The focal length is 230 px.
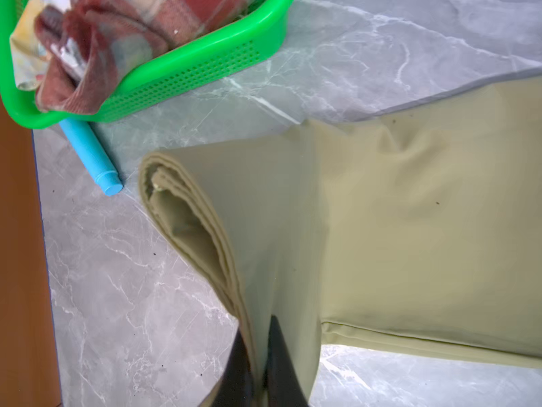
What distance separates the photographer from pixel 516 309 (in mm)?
206

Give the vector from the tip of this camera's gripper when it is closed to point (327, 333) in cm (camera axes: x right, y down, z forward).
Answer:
(6.2, 7.3, 14.0)

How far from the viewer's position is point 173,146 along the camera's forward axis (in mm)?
307

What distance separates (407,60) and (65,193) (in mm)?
509

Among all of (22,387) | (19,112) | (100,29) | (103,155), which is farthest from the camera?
(22,387)

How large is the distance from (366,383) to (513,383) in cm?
12.2

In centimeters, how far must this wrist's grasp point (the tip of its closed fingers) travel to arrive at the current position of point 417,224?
19.5

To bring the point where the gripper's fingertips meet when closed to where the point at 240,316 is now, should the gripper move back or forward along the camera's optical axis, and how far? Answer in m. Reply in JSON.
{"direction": "back", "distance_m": 0.020}

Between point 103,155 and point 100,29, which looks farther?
point 103,155

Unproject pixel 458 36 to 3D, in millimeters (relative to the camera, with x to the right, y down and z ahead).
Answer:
(182, -152, 230)

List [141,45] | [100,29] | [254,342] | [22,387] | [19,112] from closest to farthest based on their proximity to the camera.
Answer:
1. [254,342]
2. [100,29]
3. [141,45]
4. [19,112]
5. [22,387]

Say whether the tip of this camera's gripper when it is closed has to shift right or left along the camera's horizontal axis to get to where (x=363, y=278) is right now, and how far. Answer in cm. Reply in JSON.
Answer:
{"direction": "right", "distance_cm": 9.6}

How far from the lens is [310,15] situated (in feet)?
0.867

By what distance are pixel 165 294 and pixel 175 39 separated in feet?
0.965

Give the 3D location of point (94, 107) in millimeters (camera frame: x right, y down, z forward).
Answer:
(-148, -76, 182)

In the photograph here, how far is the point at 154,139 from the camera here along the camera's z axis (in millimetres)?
316

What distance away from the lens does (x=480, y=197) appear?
21.5cm

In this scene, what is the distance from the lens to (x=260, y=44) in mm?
233

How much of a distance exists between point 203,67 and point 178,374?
36.1 cm

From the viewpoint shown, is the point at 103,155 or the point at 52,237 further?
the point at 52,237

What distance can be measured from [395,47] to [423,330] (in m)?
0.264

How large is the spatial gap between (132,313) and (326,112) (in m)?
0.364

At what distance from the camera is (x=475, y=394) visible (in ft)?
0.735

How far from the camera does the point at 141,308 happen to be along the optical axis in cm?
31.8

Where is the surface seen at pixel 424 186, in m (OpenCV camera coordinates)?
(0.144, -0.015, 0.222)

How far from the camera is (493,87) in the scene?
0.222 meters
